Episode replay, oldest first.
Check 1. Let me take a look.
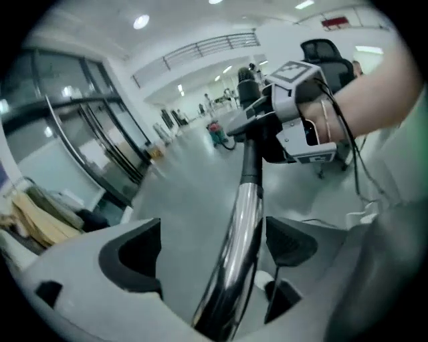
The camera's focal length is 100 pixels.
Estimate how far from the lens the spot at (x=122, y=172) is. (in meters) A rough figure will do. about 1.8 meters
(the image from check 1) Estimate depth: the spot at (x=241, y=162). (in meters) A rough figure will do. about 1.5 meters
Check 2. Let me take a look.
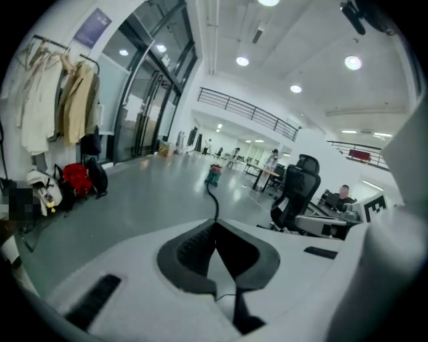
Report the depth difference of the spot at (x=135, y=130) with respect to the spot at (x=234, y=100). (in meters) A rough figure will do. about -2.7 meters
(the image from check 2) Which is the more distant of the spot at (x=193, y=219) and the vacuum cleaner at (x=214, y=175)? the vacuum cleaner at (x=214, y=175)
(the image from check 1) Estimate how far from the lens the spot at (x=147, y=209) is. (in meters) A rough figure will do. about 1.4 meters
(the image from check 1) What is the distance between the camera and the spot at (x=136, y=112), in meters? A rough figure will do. about 2.7 meters
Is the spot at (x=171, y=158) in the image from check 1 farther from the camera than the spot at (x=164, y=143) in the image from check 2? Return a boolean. false
